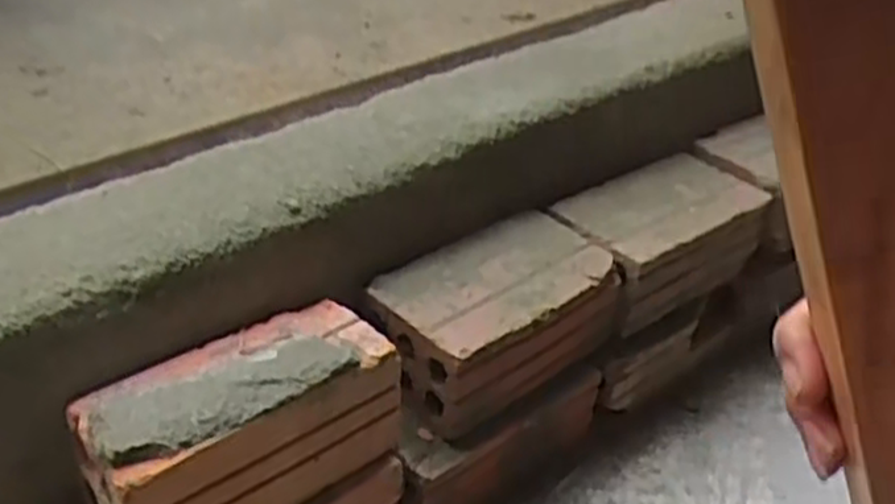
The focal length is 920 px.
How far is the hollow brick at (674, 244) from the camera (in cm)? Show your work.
Edges: (550, 212), (771, 197)
Physical span ~ 17.3 cm
Apparent span = sqrt((771 - 550)**2 + (212 - 197)**2) = 222 px
Distance from the camera = focal length * physical span / apparent span = 920 * 17.3 / 222 = 71.7 cm
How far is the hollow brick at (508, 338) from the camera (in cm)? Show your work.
Edges: (403, 376), (620, 276)
Physical span ~ 16.2 cm
Apparent span = sqrt((620 - 403)**2 + (376 - 276)**2) = 239 px
Distance from the camera = focal length * physical span / apparent span = 920 * 16.2 / 239 = 62.4 cm
